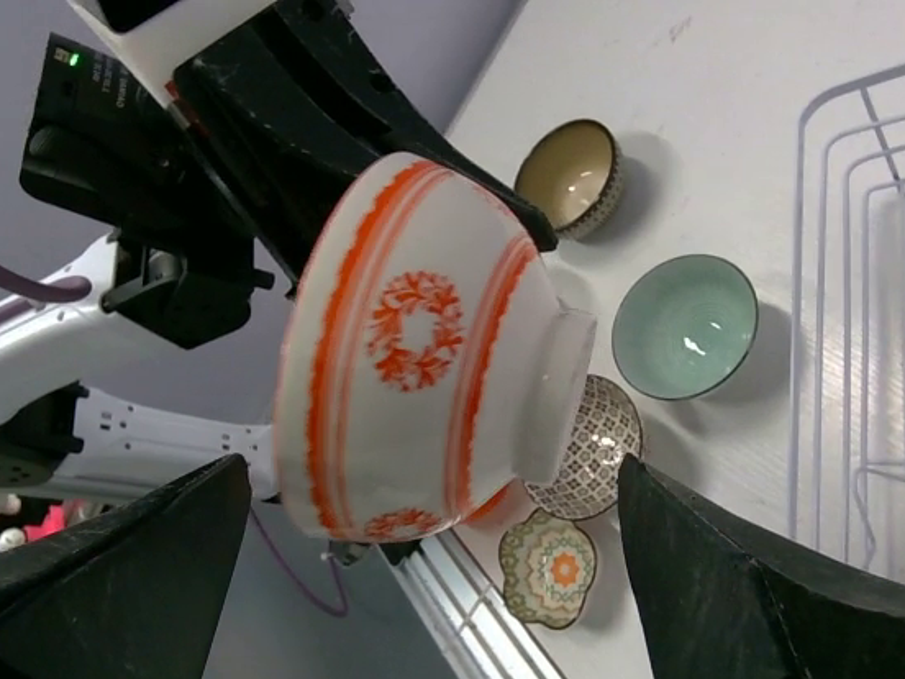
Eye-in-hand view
Which is closest to the camera between the orange-patterned bowl near [435, 360] and the grey-brown patterned bowl near [569, 176]?
orange-patterned bowl
How far does the camera sit from the pale teal bowl near [687, 318]? (Unit: centimetres)
51.4
Before I do anything, I need to know how wide the pale teal bowl near [687, 318] is. (Unit: centimetres)
11.3
I'm wondering how far the orange-patterned bowl near [435, 360] is from the pale teal bowl near [687, 318]. (Unit: centimetres)
42.1
